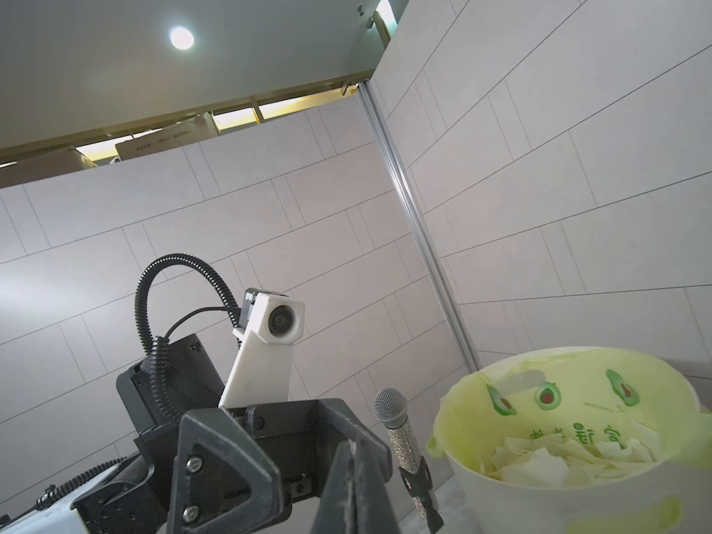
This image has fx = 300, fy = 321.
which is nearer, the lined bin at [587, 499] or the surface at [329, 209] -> the lined bin at [587, 499]
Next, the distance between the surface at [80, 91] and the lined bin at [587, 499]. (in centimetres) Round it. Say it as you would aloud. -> two hundred two centimetres
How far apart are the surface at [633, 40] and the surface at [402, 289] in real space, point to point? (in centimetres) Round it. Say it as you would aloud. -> fifty-eight centimetres
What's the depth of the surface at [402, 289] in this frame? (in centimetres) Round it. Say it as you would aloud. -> eighty-one centimetres
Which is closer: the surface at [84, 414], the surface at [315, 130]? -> the surface at [84, 414]
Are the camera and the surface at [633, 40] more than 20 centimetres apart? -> yes
